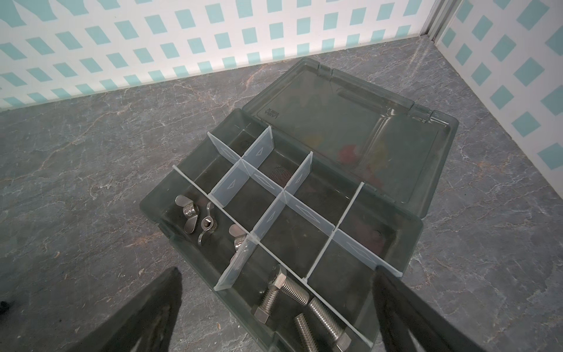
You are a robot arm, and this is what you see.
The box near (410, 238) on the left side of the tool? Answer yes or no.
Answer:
no
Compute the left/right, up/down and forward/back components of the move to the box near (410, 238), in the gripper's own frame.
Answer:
right: 156 mm, down: 81 mm and forward: 106 mm
